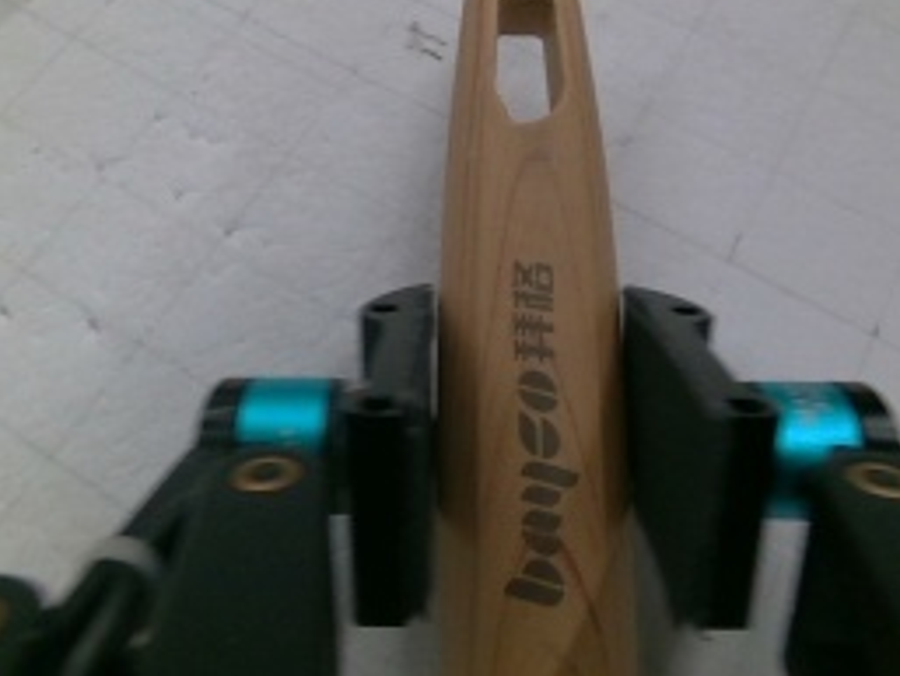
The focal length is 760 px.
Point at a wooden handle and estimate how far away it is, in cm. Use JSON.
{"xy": [534, 551], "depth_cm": 7.4}
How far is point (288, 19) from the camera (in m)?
0.14
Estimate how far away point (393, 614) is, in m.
0.07
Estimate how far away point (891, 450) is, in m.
0.07
